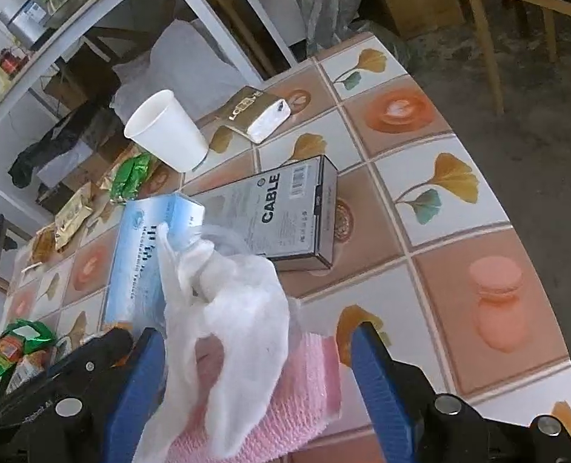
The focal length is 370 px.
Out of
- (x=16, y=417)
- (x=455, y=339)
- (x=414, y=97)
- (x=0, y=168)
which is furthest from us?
(x=0, y=168)

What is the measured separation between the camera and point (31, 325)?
1.257 ft

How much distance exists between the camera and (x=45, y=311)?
1.411 feet

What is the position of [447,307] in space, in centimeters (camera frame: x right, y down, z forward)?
(9.4, 4.3, 19.9)

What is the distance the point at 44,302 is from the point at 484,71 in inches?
49.09

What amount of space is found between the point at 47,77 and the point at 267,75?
119.5 centimetres

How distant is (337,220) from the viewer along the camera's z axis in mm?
278

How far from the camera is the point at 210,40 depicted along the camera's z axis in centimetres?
133.3

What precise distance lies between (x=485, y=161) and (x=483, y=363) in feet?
2.52

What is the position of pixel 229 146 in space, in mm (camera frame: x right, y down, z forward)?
(-64, -98, 419)

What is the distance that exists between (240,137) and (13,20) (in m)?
0.97

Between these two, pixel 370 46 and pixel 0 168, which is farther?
pixel 0 168

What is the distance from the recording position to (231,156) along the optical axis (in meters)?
0.41

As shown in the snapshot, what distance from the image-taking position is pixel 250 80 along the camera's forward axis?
2.924ft

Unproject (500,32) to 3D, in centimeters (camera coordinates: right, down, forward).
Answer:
(76.9, -69.7, 102.0)

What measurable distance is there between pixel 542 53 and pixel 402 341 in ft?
3.92

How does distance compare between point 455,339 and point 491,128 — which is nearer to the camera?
point 455,339

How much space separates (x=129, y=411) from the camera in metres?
0.08

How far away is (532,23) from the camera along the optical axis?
2.966 feet

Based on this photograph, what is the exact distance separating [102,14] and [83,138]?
62.0 centimetres

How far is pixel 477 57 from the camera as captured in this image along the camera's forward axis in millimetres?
1012

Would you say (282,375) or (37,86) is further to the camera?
(37,86)

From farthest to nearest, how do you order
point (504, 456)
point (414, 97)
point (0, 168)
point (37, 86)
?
point (37, 86) > point (0, 168) > point (414, 97) > point (504, 456)
